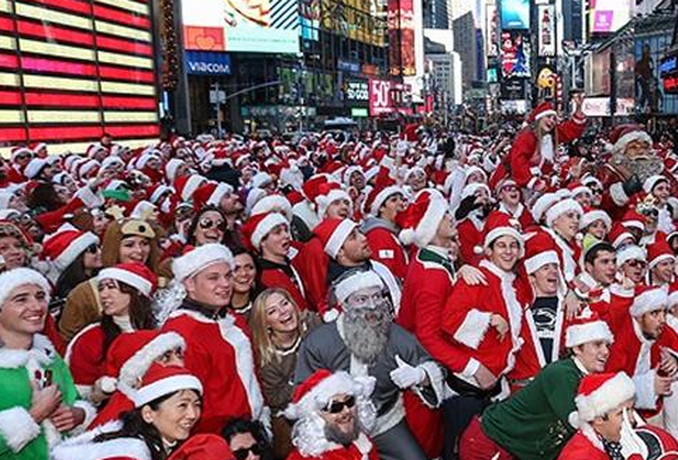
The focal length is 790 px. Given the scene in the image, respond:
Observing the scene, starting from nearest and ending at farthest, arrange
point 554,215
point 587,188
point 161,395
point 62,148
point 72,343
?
point 161,395 → point 72,343 → point 554,215 → point 587,188 → point 62,148

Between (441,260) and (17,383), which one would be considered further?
(441,260)

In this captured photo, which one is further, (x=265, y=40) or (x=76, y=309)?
(x=265, y=40)

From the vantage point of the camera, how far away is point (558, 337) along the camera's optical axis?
539 centimetres

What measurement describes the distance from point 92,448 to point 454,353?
257 cm

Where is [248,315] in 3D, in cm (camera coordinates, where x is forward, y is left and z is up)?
(566, 64, -61)

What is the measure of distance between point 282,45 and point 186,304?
220ft

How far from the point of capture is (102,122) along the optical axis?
39.2 meters

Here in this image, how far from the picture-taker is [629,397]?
11.0 ft

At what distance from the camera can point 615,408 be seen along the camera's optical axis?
11.0 ft

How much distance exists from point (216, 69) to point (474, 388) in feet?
216

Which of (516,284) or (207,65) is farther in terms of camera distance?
(207,65)

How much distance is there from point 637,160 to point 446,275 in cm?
775

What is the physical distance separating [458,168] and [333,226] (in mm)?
6185

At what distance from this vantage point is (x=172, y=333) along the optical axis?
4218 millimetres

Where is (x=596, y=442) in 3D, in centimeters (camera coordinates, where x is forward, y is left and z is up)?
(336, -112, -92)

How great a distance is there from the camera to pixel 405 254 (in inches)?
318

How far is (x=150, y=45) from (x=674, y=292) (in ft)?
139

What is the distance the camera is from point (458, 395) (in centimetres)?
526

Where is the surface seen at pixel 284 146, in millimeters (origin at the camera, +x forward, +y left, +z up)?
(25830, 1776, 2730)

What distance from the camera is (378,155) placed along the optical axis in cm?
1767

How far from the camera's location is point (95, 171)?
15.9 meters

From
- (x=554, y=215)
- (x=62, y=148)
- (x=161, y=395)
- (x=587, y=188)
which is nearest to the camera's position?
(x=161, y=395)
